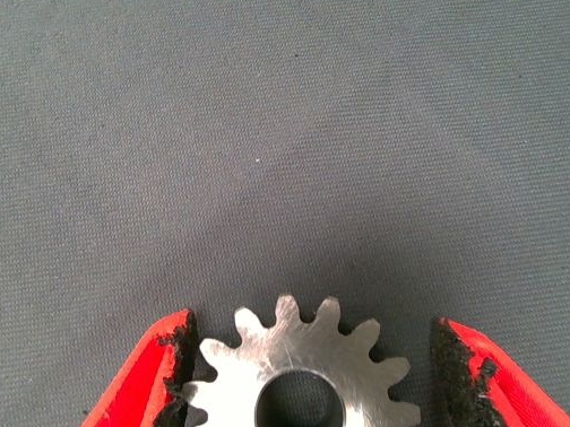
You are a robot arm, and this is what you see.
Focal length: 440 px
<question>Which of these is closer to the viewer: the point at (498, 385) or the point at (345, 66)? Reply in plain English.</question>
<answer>Of the point at (498, 385) and the point at (345, 66), the lower depth value goes to the point at (498, 385).</answer>
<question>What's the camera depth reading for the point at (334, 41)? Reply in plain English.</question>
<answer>The distance between the lens and the point at (334, 41) is 117 millimetres.</answer>
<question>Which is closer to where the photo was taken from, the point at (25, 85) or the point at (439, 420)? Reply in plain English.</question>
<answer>In the depth comparison of the point at (25, 85) and the point at (439, 420), the closer one is the point at (439, 420).</answer>
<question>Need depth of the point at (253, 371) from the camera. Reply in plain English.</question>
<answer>From where the picture was taken, the point at (253, 371) is about 83 millimetres away.</answer>
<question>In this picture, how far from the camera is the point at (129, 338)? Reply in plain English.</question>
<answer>The point at (129, 338) has a depth from the camera of 95 millimetres.</answer>
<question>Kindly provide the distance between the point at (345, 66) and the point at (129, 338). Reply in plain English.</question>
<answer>The distance from the point at (345, 66) to the point at (129, 338) is 85 millimetres.</answer>
